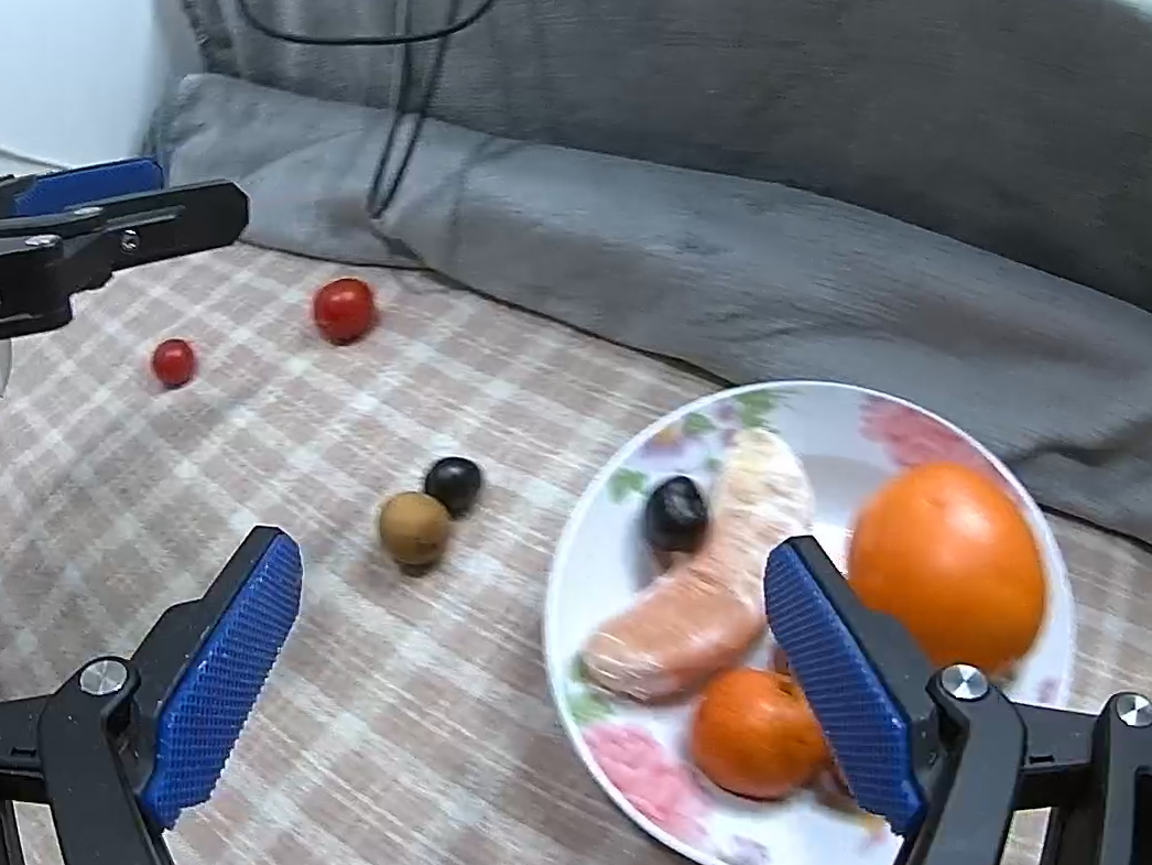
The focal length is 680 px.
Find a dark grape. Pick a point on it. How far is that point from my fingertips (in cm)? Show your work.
Where the fingertips would meet: at (532, 546), depth ~ 12.9 cm
Dark grape: at (677, 515), depth ~ 20.8 cm
Ahead = object depth - fingertip depth = 20.8 - 12.9 = 7.9 cm
Right of the fingertips ~ 4.7 cm
Down from the fingertips ~ 1.3 cm
Straight-line distance = sqrt(ahead**2 + right**2 + down**2) = sqrt(7.9**2 + 4.7**2 + 1.3**2) = 9.3 cm
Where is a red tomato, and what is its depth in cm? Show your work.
Pixel: (344, 311)
Edges: (337, 279), (351, 344)
Span in pixels = sqrt((351 - 337)**2 + (344 - 279)**2) = 66 px
True span ~ 3.4 cm
Depth = focal length * true span / span in pixels = 680 * 3.4 / 66 = 35.0 cm
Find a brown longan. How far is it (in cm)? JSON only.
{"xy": [415, 529], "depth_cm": 23.4}
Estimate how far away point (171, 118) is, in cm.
41.0
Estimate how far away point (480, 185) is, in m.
0.318
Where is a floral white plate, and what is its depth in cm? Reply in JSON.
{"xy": [810, 424], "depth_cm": 24.2}
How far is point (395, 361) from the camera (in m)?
0.326
